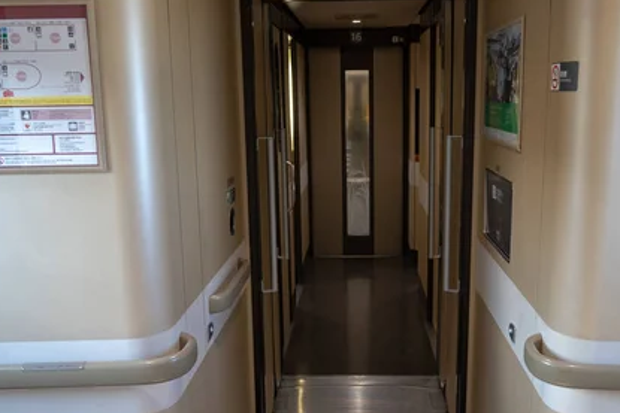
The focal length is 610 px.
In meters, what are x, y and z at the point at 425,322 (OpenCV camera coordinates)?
(0.93, 0.94, 4.86)

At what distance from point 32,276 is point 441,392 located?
8.50 feet

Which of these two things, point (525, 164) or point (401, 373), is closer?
point (525, 164)

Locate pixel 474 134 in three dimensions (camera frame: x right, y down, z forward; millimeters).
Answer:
(786, -342, 2875)

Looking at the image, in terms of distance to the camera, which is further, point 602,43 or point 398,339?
point 398,339

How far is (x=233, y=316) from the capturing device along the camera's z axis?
2.84m

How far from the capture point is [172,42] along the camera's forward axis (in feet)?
6.45

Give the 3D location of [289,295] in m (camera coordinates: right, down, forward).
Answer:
(-0.16, 0.69, 4.67)

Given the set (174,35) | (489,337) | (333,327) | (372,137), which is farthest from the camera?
(372,137)

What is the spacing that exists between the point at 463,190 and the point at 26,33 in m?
1.97

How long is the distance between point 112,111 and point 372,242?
17.3 ft

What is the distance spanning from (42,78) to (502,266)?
1.80 metres

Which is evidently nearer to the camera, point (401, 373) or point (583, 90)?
point (583, 90)

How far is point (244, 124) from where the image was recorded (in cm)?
296

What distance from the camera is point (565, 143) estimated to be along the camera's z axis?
5.73 ft

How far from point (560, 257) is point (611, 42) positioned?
628 millimetres

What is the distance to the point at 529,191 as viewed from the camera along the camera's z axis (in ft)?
6.89

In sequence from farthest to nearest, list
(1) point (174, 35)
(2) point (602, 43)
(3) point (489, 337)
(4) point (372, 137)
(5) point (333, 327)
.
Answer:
(4) point (372, 137) > (5) point (333, 327) > (3) point (489, 337) > (1) point (174, 35) > (2) point (602, 43)

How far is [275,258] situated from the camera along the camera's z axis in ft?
10.6

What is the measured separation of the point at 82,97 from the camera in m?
1.76

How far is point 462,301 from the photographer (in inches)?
118

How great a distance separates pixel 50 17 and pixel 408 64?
16.6 feet

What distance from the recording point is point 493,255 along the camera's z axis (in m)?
2.63
